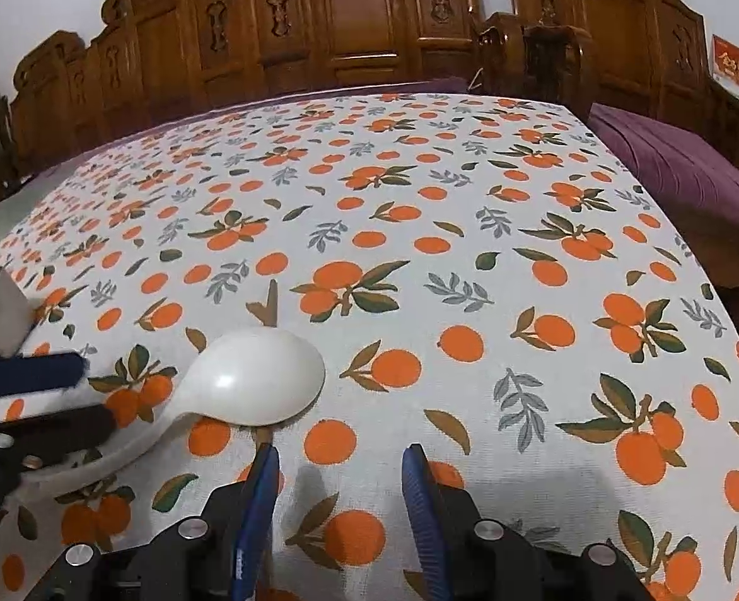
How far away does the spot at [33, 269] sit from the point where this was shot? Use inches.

About 11.7 in.

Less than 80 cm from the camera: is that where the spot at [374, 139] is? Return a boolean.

True

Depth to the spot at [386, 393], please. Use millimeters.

About 161 mm.

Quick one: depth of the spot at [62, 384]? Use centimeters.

About 13.5 cm.

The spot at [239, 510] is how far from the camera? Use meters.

About 0.075 m.

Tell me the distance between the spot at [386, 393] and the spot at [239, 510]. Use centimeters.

About 9.4 cm.

